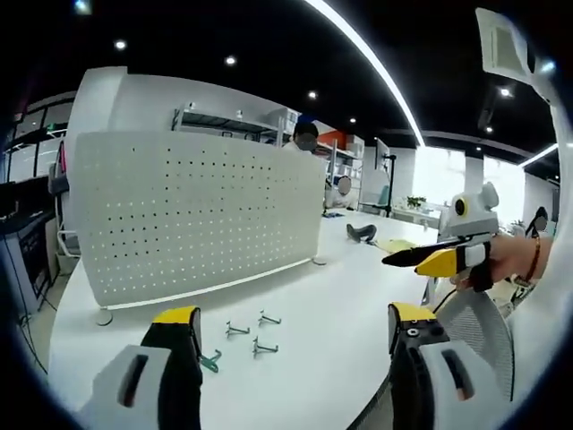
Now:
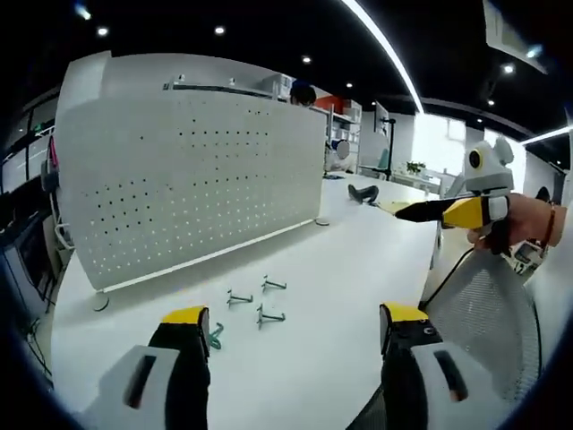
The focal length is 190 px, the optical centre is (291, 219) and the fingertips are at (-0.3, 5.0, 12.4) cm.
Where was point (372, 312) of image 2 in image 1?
[362, 347]
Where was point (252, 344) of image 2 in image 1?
[247, 371]
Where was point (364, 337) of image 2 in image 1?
[353, 368]
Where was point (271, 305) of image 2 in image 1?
[266, 338]
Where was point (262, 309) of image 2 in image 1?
[257, 341]
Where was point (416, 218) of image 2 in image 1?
[403, 263]
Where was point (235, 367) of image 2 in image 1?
[230, 389]
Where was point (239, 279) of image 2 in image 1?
[237, 313]
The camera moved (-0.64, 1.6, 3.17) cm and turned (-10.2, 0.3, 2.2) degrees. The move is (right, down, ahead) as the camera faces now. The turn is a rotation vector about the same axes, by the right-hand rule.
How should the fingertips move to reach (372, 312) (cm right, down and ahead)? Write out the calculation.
In image 1: (362, 347)
Lens distortion: too large to triangulate
Estimated depth ≈ 28.4 cm
Right of the camera ≈ 14.4 cm
Down from the camera ≈ 16.4 cm
From the fingertips = (right, down, depth) − fingertips = (14.4, 16.4, 28.4) − (-0.3, 5.0, 12.4) = (14.7, 11.4, 16.0) cm
Between the fingers? no
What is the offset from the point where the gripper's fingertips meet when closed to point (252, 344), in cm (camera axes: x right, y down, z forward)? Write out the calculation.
In image 1: (247, 371)
Lens distortion: too large to triangulate
Estimated depth ≈ 22.3 cm
Right of the camera ≈ -5.6 cm
Down from the camera ≈ 17.7 cm
From the fingertips = (right, down, depth) − fingertips = (-5.6, 17.7, 22.3) − (-0.3, 5.0, 12.4) = (-5.3, 12.7, 9.9) cm
Between the fingers? no
